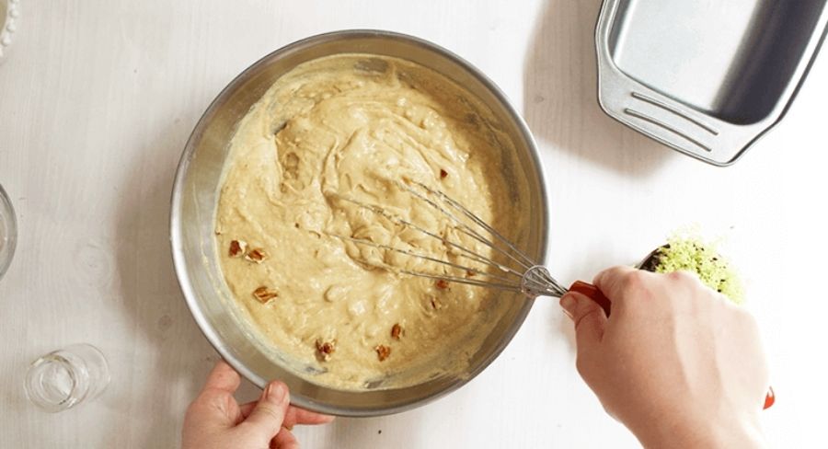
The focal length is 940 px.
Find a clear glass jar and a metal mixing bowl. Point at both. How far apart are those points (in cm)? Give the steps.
Clear glass jar: pixel (67, 377), depth ≈ 62.4 cm
Metal mixing bowl: pixel (206, 196), depth ≈ 61.3 cm
Offset in the image plane ≈ 15.3 cm
Depth offset = 62.4 - 61.3 = 1.1 cm
Total distance = √(offset in the image plane² + depth offset²) = √(15.3² + 1.1²) = 15.3 cm
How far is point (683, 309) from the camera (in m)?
0.515
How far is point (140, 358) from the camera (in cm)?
64.3
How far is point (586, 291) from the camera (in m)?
0.534
